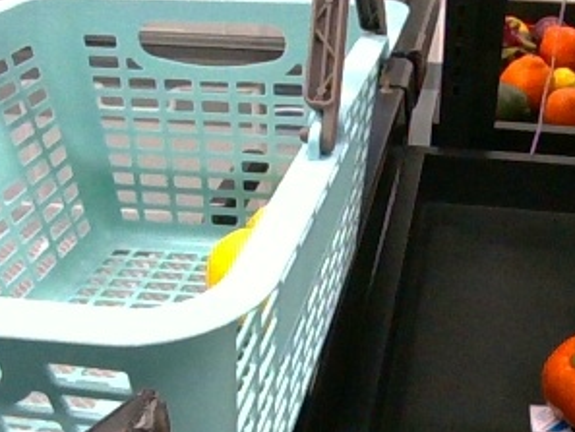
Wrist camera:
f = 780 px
From the camera's point of view, is pixel [272, 332] more than 170 millimeters away?
1) Yes 2) No
1
please estimate depth for pixel [246, 30]
1) 576 millimeters 2) 1007 millimeters 3) 330 millimeters 4) 1761 millimeters
1
Say the depth of pixel [202, 274].
1) 278 millimeters 2) 401 millimeters 3) 578 millimeters
3
For this image, determine the depth of pixel [510, 132].
1) 1036 millimeters 2) 1818 millimeters
1
For this image, determine the depth of pixel [378, 411].
1) 606 millimeters 2) 1907 millimeters 3) 1075 millimeters 4) 342 millimeters
1
quick q: pixel [72, 117] under 200 millimeters from the cam?
1) Yes 2) No
2
What distance separates pixel [293, 355] from the camera?
1) 612 millimeters 2) 382 millimeters 3) 980 millimeters
2
Distance of pixel [293, 355] relative to pixel [72, 117]?
1) 597 millimeters 2) 1189 millimeters 3) 300 millimeters
3
